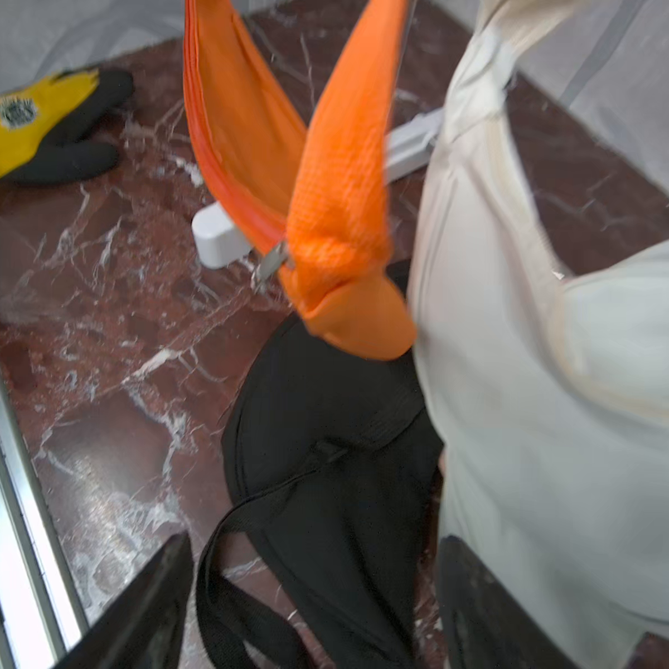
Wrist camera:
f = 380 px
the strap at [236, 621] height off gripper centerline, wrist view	down 190 mm
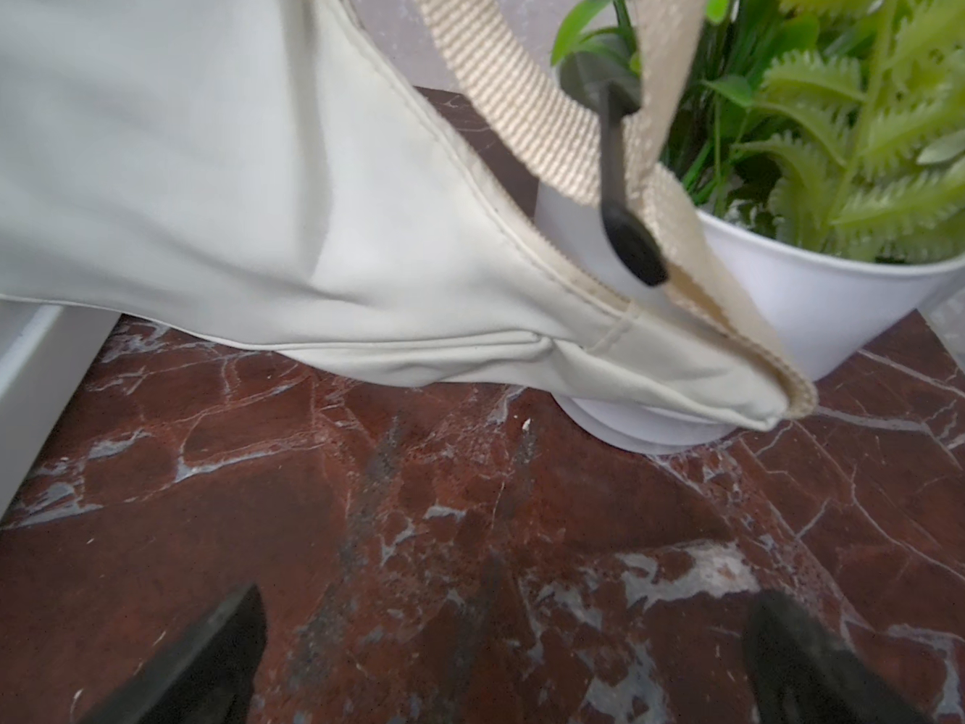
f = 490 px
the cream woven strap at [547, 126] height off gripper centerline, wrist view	up 80 mm
